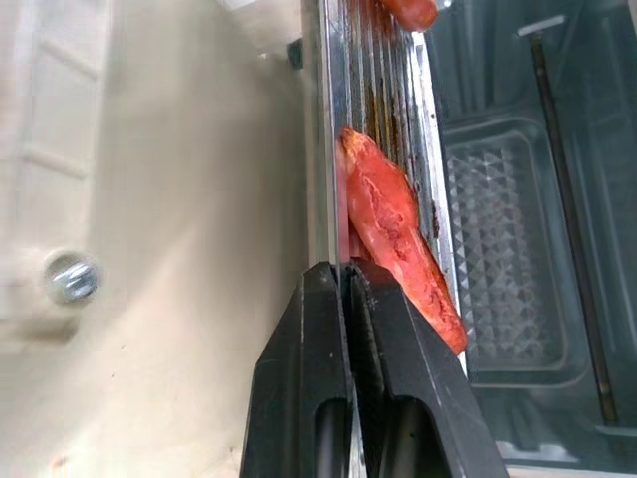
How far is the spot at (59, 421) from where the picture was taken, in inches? I'd estimate 4.3 inches.
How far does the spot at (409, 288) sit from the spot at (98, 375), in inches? Estimated: 4.1 inches.
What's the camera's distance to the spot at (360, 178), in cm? It's about 11.8 centimeters away.
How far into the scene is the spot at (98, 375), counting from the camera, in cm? It's roughly 12.3 centimeters from the lens.
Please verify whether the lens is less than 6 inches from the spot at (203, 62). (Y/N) N
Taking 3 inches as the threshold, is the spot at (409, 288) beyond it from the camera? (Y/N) Y
